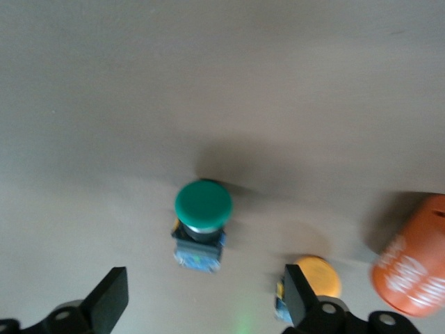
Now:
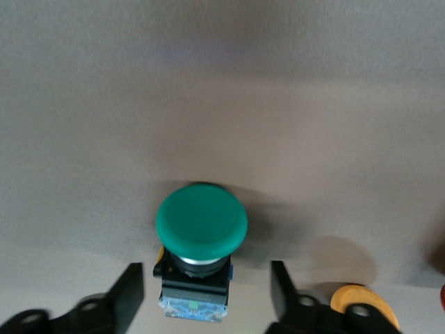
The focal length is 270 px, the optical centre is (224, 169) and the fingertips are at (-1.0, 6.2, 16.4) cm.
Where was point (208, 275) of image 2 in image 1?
[206, 240]
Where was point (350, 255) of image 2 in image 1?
[308, 235]
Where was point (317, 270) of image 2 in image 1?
[286, 244]
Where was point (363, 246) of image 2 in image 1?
[320, 230]
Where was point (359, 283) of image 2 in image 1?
[316, 255]
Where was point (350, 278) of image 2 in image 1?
[310, 251]
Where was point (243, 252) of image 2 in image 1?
[233, 225]
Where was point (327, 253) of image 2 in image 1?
[292, 232]
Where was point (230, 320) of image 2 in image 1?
[223, 273]
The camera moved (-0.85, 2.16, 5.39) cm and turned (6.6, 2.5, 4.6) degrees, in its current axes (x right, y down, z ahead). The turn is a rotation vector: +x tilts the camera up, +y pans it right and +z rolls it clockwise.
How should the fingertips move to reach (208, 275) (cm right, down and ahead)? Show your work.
Same point in image 1: (206, 240)
Lens distortion: small
With the camera's turn undone = (206, 240) rotated by (-6.6, -2.5, -4.6) degrees = (200, 277)
Disparity in x = 200 - 208 = -8 px, too small to triangulate
Depth by eye ≈ 12.5 cm
Right of the camera = (x - centre x) × depth / focal length = (208 - 224) × 12.5 / 270 = -0.7 cm
Down from the camera = (y - centre y) × depth / focal length = (275 - 169) × 12.5 / 270 = 4.9 cm
Offset = (right, down, depth) - fingertips = (-0.7, 4.9, 12.5) - (-1.0, 6.2, 16.4) = (0.3, -1.3, -3.9) cm
Between the fingers? maybe
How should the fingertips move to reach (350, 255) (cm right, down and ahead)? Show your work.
Same point in image 1: (308, 235)
Lens distortion: small
With the camera's turn undone = (308, 235) rotated by (-6.6, -2.5, -4.6) degrees = (304, 261)
Disparity in x = 304 - 350 = -46 px
Pixels from centre = 304 - 224 = 80 px
Depth = (focal length × move right - pixels from centre × move ahead) / disparity = (270 × (-0.85) - 80 × 5.39) / (-46) = (-229.5 - 431.2) / (-46) = -660.7 / (-46) = 14.4 cm
Right of the camera = (x - centre x) × depth / focal length = (350 - 224) × 14.4 / 270 = 6.7 cm
Down from the camera = (y - centre y) × depth / focal length = (255 - 169) × 14.4 / 270 = 4.6 cm
Offset = (right, down, depth) - fingertips = (6.7, 4.6, 14.4) - (-1.0, 6.2, 16.4) = (7.7, -1.6, -2.0) cm
Between the fingers? no
